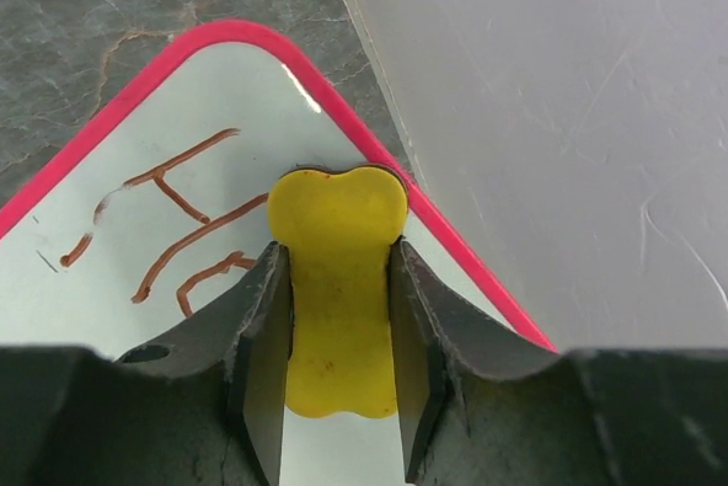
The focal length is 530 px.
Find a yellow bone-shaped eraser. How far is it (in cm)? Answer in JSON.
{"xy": [337, 212], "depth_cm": 13.7}
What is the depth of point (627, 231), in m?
0.354
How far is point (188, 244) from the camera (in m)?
0.158
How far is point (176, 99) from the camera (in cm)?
15.2
